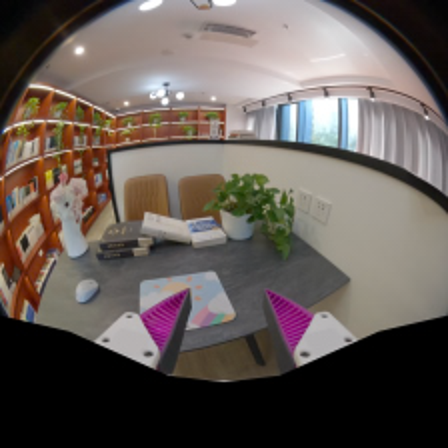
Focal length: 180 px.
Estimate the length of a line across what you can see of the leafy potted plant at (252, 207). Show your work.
Real size ≈ 33.3 cm
Edges: (214, 193), (292, 223)
Size in the image = √((292 − 214)² + (223 − 193)²) = 84 px
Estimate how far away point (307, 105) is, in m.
2.48
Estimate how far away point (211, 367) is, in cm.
80.3
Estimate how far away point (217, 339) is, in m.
0.35
